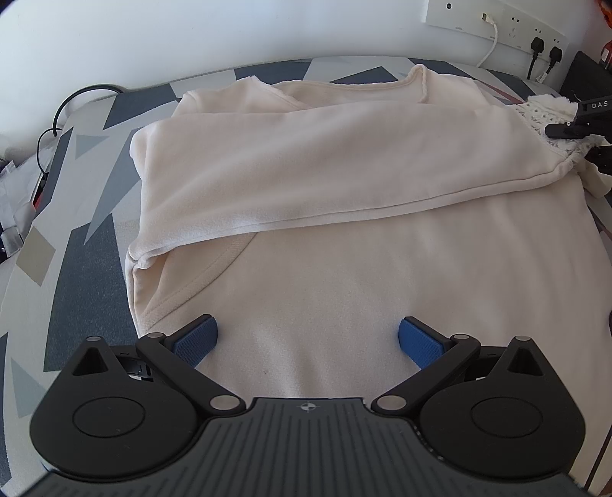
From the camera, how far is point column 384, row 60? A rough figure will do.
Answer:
34 centimeters
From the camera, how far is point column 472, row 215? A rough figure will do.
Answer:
19 centimeters
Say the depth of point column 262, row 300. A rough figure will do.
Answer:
16 centimeters
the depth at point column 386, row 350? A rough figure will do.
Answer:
14 centimeters
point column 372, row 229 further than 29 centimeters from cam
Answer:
no
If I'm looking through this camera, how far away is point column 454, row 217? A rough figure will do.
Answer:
19 centimeters
